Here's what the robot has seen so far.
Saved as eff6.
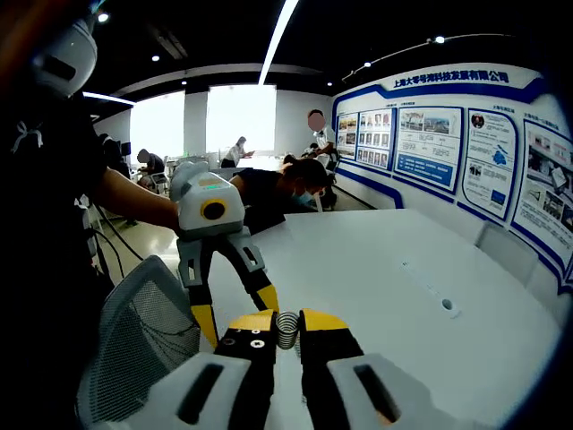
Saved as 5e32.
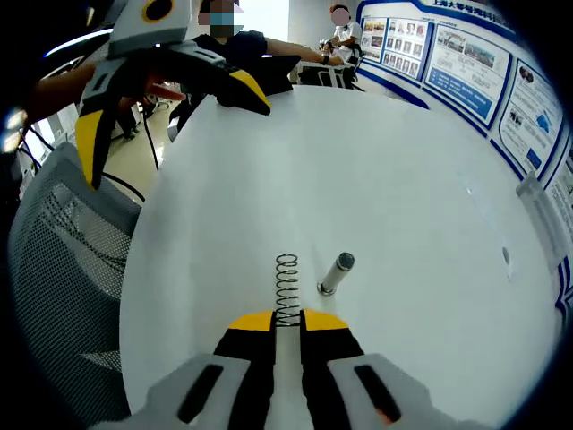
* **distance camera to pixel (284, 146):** 0.3 m
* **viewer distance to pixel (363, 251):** 0.2 m
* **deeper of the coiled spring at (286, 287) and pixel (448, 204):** pixel (448, 204)
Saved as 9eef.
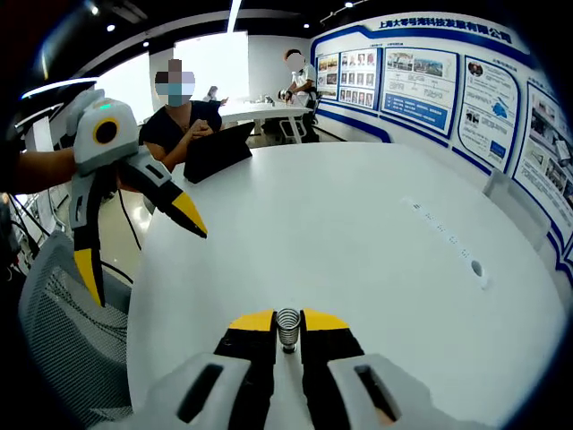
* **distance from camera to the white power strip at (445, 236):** 0.3 m
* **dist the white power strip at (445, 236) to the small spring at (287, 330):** 0.4 m
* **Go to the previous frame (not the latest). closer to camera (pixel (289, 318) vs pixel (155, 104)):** pixel (289, 318)
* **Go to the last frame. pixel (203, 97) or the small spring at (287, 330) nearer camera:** the small spring at (287, 330)
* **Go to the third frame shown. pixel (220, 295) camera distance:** 0.2 m
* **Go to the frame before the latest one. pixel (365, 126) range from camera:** 0.3 m
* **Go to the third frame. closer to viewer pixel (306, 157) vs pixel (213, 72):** pixel (306, 157)
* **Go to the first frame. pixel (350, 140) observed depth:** 3.8 m
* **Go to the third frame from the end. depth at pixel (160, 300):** 0.3 m
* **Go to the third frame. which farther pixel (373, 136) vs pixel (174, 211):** pixel (373, 136)
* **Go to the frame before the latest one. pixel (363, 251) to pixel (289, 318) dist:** 0.1 m
